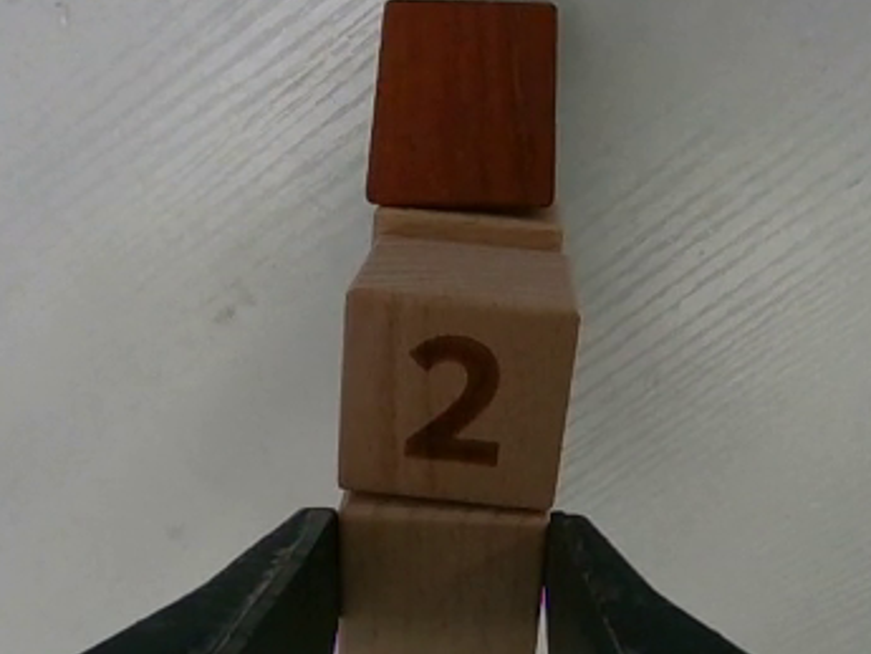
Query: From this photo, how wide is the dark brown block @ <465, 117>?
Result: About 2.8 centimetres
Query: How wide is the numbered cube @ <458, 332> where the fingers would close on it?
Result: About 3.0 centimetres
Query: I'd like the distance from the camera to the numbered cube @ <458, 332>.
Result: About 12.7 centimetres
